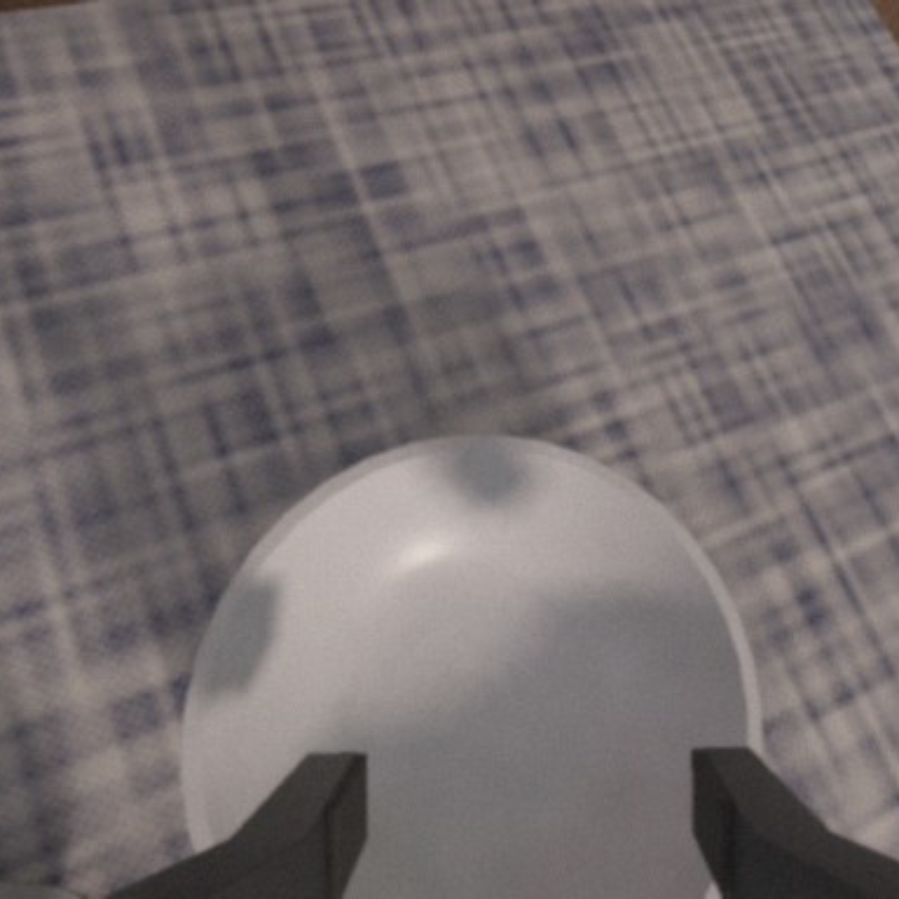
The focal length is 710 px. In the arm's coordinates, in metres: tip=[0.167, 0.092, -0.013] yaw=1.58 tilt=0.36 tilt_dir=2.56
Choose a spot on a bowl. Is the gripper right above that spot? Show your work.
Bowl: at (478, 675)
Going straight down, the gripper lands at: (492, 767)
Gap right in the image ≈ -0.004 m
Gap up in the image ≈ 0.019 m
Image right, in the arm's axes = (cos(yaw), sin(yaw)) = (cos(1.58), sin(1.58)) = (-0.009, 1.000)
Image up, in the arm's axes = (-sin(yaw), cos(yaw)) = (-1.000, -0.009)
Move = gap right × image right + gap up × image up = -0.004 × (-0.009, 1.000) + 0.019 × (-1.000, -0.009) = (-0.019, -0.004) m
Goal = tip + move = (0.167, 0.092) + (-0.019, -0.004) = (0.148, 0.088) m
Length of the move = √((-0.019)² + (-0.004)²) = 0.019 m
Lined up (within 0.02 m)? 0.019 < 0.02, so yes
